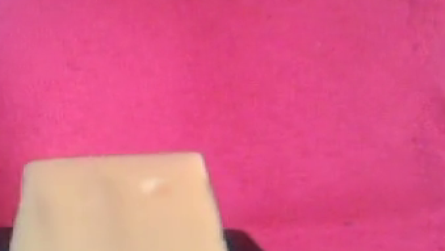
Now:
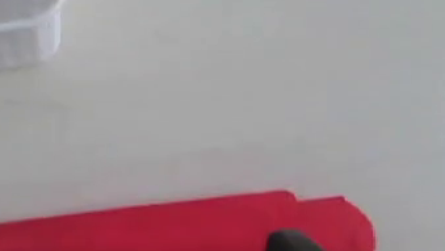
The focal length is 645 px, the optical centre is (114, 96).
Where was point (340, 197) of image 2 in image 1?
out of view
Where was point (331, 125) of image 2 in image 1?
out of view
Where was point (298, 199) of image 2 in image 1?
out of view
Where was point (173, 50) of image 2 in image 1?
out of view
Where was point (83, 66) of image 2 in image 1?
out of view
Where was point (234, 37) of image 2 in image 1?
out of view
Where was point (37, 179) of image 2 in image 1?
out of view
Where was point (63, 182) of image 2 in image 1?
out of view
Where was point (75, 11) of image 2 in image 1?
out of view
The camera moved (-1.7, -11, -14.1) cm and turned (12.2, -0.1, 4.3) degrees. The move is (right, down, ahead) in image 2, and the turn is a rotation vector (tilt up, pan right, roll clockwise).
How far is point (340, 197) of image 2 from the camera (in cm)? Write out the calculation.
Match in image 1: out of view, so can't triangulate
Depth ≈ 31.3 cm
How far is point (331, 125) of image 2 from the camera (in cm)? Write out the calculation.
Match in image 1: out of view, so can't triangulate
Depth ≈ 33.1 cm
